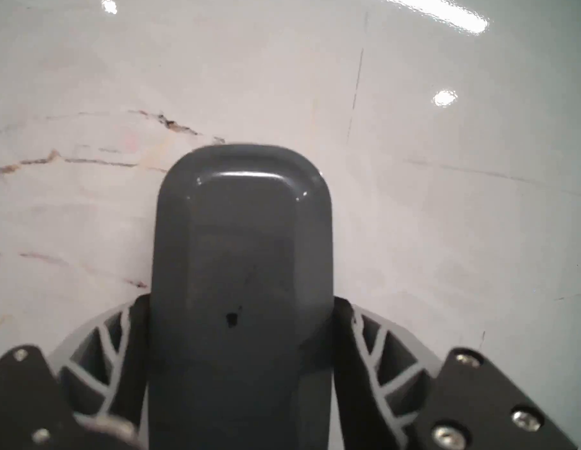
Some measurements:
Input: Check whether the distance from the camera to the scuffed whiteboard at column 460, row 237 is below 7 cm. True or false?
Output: False
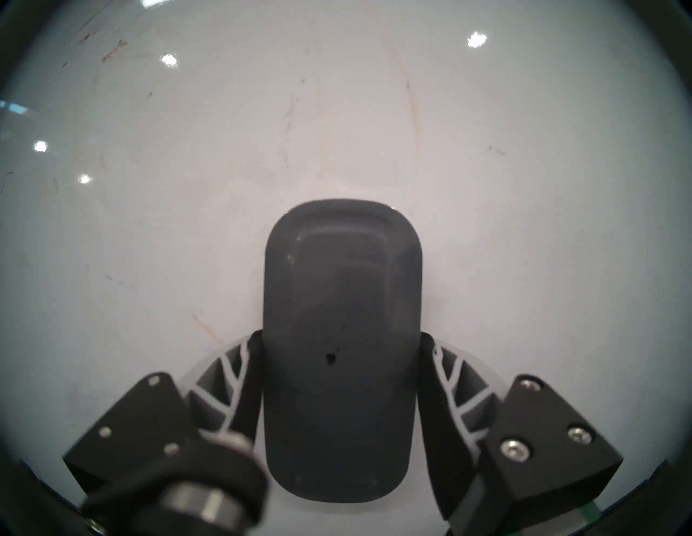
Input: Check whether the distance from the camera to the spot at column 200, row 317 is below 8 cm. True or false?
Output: False
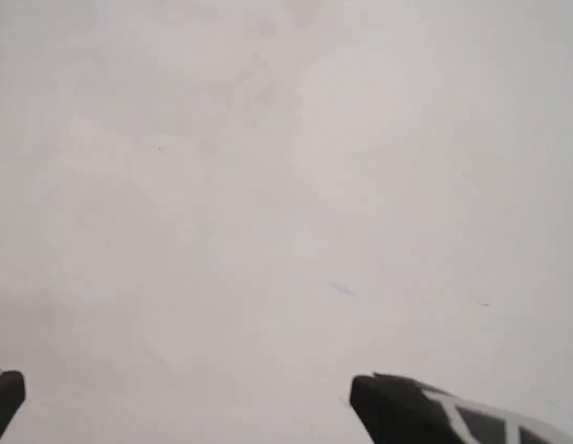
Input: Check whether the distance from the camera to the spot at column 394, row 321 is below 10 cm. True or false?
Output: False
